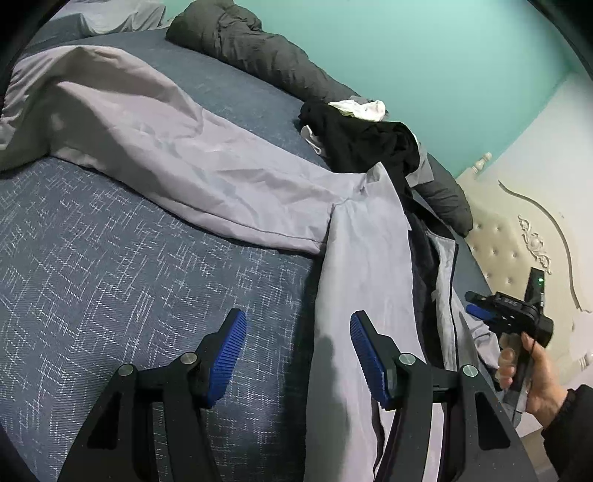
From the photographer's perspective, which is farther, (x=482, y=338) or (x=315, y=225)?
(x=482, y=338)

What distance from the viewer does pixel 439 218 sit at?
1.045 metres

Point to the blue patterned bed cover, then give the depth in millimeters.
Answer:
(111, 260), 113 millimeters

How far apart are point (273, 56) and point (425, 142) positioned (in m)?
1.039

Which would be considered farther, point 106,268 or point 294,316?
point 294,316

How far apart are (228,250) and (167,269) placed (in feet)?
0.184

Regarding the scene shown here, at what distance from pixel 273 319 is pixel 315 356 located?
49 mm

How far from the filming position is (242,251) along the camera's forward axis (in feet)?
0.632

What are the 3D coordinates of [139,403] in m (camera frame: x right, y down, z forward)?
(-0.054, 0.052, 0.050)

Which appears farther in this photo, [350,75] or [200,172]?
[350,75]

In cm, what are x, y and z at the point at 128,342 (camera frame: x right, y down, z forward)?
(-9.7, 5.2, 9.6)

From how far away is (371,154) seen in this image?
1.695ft

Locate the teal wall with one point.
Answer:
[426, 56]

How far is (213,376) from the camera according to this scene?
6.9 cm

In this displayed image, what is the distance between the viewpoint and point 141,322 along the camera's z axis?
0.109m

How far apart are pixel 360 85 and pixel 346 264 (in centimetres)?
113.8

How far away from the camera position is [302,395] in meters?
0.149

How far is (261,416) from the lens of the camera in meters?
0.120

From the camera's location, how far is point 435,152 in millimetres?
1160

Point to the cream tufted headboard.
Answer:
[500,252]
